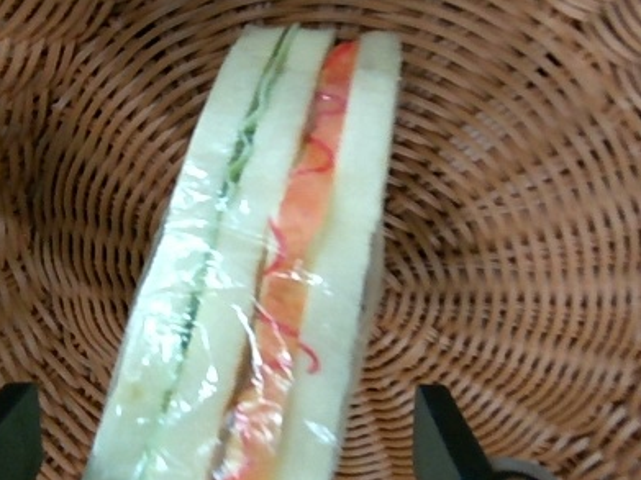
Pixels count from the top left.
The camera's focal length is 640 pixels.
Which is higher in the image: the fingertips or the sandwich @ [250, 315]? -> The sandwich @ [250, 315]
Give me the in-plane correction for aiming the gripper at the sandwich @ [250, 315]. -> Right: 0.005 m, then up: 0.028 m
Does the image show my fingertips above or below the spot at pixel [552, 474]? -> Above
